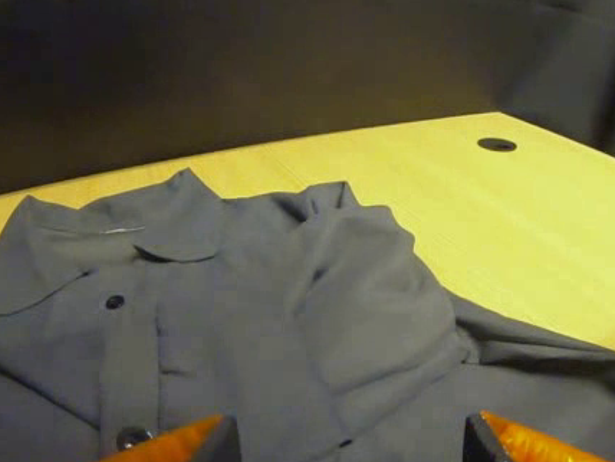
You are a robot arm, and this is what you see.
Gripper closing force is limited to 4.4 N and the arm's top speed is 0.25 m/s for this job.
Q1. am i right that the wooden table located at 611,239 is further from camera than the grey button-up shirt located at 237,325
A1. Yes

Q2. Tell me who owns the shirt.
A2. Can't tell from the photo

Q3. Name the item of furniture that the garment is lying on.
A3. A wooden table

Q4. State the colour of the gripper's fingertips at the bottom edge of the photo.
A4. The gripper's fingertips are orange.

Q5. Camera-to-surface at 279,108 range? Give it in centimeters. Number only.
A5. 55.6

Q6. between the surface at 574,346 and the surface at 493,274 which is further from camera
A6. surface at 493,274

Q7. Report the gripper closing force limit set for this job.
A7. 4.4 N

